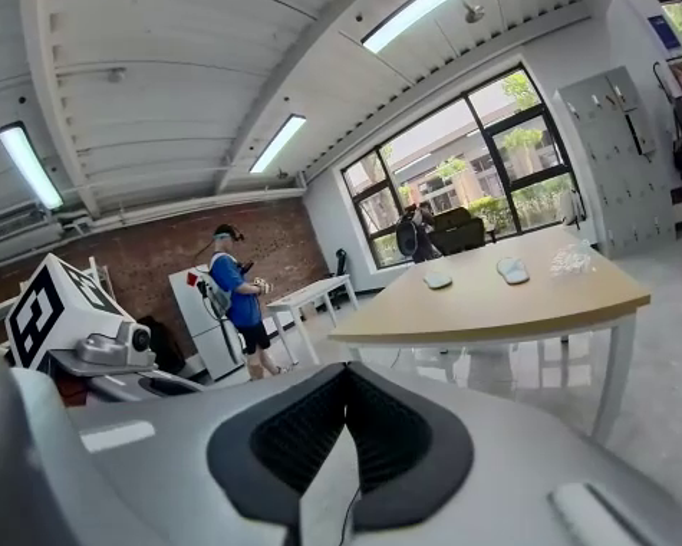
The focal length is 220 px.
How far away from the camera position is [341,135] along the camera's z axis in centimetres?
322.1

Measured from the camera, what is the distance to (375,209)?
152.39 inches

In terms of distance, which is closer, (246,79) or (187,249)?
(246,79)

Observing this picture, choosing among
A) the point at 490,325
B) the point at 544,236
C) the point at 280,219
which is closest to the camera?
the point at 490,325

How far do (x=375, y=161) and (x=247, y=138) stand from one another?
225.5 cm

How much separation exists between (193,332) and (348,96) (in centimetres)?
352.0

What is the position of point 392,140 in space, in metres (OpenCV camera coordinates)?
(0.856, -2.220, 3.173)

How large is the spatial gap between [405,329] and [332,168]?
3891 mm

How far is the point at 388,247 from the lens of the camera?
4019 mm

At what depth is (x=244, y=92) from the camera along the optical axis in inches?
63.58

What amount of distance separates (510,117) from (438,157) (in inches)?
46.46

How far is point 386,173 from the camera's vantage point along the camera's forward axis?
3.383 m

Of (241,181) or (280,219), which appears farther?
(280,219)

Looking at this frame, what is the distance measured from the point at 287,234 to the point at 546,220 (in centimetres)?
436.4

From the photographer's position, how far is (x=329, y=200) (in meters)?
4.165

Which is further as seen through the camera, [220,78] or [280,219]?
[280,219]

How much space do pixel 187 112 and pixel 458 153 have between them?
342.7 cm

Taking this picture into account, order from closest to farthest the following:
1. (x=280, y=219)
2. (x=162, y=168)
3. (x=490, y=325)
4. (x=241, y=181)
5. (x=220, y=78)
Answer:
1. (x=490, y=325)
2. (x=220, y=78)
3. (x=162, y=168)
4. (x=241, y=181)
5. (x=280, y=219)

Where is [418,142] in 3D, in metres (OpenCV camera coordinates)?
(1.217, -2.046, 2.940)

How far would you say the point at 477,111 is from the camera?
217.7cm

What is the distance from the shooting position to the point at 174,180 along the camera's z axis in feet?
8.302

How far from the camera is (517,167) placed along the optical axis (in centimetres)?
215.1

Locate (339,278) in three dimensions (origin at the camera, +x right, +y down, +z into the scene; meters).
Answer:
(-0.017, 0.057, 2.409)
